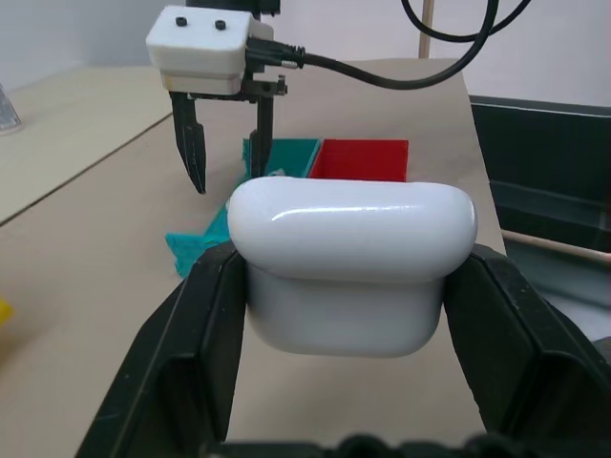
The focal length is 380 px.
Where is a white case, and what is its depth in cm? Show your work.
Pixel: (350, 263)
Opposite edges: (247, 263), (452, 272)
Size in the image = √((452 − 247)² + (272 − 263)²) = 205 px
Physical size ≈ 4.2 cm
Distance from the camera = focal length × physical size ÷ size in the image = 380 × 4.2 ÷ 205 = 7.8 cm
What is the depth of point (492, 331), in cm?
7.0
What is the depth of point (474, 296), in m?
0.078
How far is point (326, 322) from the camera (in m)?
0.088
